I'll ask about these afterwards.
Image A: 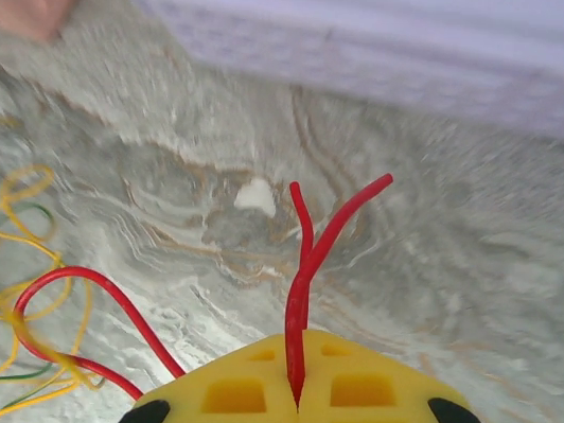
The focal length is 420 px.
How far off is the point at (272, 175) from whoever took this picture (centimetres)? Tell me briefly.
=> About 20.8 cm.
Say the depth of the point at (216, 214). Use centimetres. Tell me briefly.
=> 20.8 cm from the camera.
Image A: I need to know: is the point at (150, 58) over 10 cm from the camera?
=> Yes.
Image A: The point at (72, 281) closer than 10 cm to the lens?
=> No.
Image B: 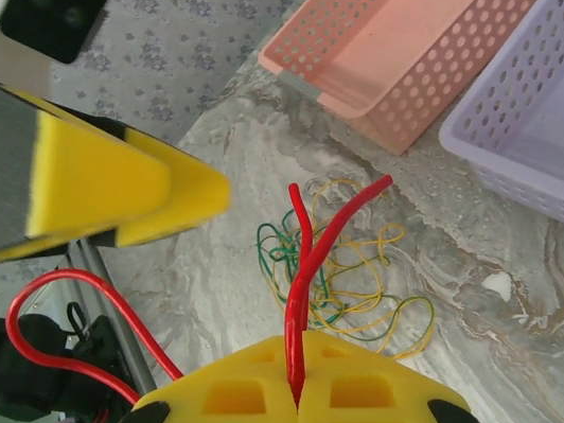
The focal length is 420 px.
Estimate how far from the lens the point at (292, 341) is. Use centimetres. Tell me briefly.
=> Somewhere near 7.6 cm.
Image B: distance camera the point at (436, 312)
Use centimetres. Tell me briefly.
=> Around 31.5 cm.
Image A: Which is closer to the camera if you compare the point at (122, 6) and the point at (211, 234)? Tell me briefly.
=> The point at (211, 234) is closer to the camera.
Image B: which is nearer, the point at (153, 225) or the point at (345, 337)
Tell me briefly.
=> The point at (153, 225), by the look of it.
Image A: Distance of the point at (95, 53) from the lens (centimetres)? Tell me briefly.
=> It's about 23.4 cm away.
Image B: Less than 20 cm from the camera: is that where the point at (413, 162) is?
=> No.
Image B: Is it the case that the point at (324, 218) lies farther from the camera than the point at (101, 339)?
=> No.
